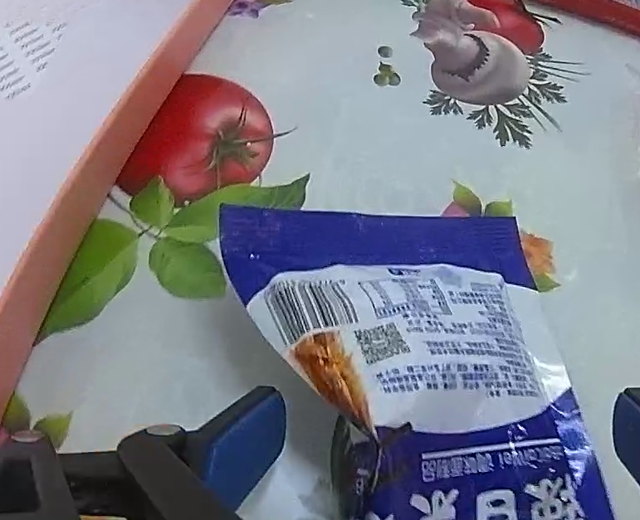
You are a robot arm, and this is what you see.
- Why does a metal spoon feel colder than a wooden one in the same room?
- Metal conducts heat away from your hand faster than wood does, so it feels colder even at the same temperature.
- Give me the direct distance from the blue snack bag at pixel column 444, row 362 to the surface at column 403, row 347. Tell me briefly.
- Looks like 1.2 centimeters.
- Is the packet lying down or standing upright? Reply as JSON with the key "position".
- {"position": "lying down"}
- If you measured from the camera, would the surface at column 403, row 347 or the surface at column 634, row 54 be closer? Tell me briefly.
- The surface at column 403, row 347, it seems.
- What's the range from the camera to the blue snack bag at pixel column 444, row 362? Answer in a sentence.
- It's 16.7 centimeters away.
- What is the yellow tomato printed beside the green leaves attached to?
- The tomato is red, and it's only a printed picture.
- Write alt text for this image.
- A shiny packet with a barcode lies near a gripper on a surface printed with vegetables and leaves.
